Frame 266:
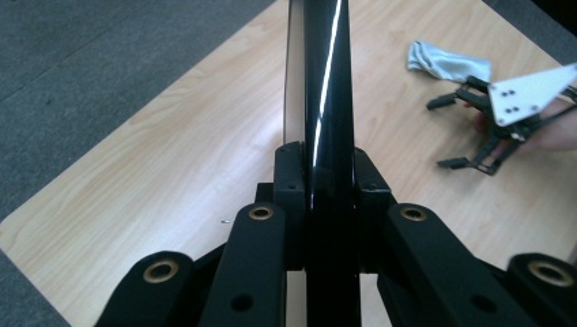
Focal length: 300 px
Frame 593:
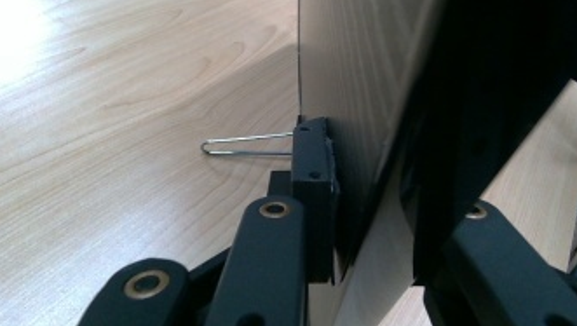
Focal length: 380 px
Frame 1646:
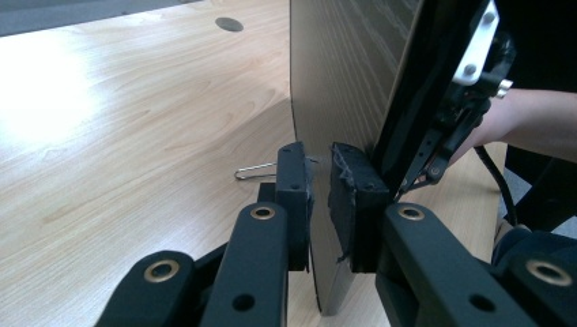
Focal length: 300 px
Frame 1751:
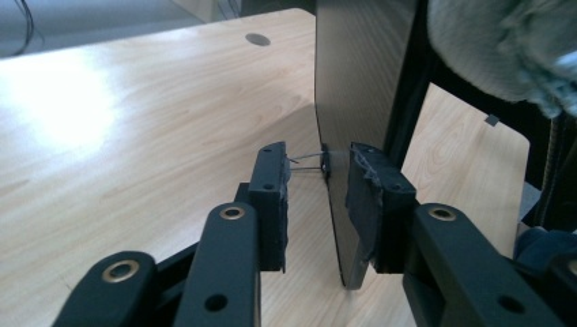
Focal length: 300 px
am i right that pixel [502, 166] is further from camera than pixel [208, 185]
yep

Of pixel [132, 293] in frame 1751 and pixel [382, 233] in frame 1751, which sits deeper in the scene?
pixel [382, 233] in frame 1751

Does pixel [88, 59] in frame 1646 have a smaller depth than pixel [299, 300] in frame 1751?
nope

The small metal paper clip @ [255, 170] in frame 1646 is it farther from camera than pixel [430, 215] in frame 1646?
yep

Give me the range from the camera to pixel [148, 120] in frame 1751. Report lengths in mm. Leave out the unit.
345

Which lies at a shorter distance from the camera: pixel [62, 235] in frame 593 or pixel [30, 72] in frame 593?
pixel [62, 235] in frame 593

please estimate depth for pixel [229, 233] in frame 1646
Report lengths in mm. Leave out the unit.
270

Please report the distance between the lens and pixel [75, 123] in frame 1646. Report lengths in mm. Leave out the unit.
297

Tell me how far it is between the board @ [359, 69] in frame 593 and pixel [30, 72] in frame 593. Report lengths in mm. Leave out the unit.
287

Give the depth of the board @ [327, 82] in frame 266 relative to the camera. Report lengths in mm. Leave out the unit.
89

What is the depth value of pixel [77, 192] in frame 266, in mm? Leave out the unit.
378

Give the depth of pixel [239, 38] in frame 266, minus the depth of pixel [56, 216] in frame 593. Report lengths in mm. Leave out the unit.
233

